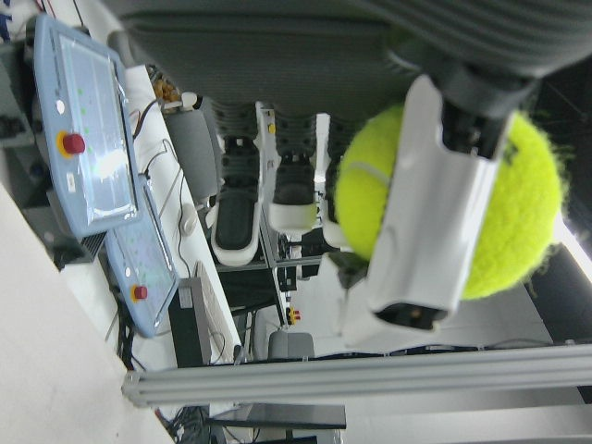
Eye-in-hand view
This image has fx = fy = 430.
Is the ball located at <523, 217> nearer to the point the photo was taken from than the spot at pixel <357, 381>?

yes

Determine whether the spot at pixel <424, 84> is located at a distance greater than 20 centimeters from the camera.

no

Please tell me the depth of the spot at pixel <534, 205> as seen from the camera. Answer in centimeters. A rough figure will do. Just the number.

10

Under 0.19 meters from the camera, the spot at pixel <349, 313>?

yes

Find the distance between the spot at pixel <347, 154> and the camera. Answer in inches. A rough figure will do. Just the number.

4

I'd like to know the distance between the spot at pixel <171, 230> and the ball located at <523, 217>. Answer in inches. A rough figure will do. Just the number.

41

